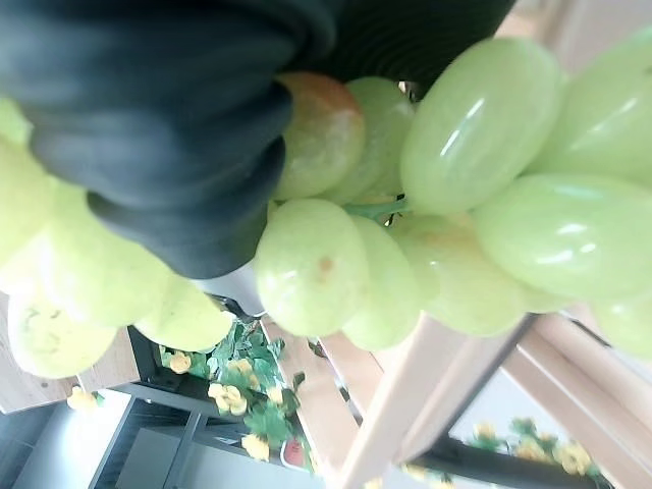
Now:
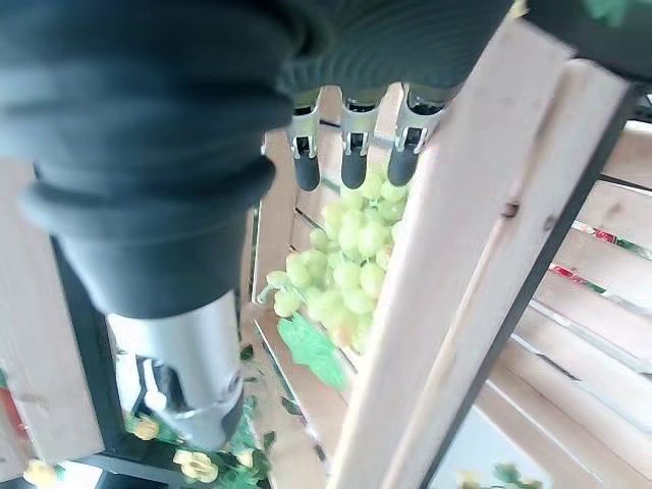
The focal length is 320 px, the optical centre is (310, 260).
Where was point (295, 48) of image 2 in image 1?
on the gripper
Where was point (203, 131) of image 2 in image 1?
on the gripper
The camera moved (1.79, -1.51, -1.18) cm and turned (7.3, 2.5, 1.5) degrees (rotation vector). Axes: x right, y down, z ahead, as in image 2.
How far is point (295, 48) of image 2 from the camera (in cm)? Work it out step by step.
Same point in image 1: it moves with the camera, so can't triangulate
Estimated depth ≈ 5.8 cm
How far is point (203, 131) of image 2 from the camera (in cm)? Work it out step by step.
Same point in image 1: it moves with the camera, so can't triangulate
Estimated depth ≈ 4.8 cm
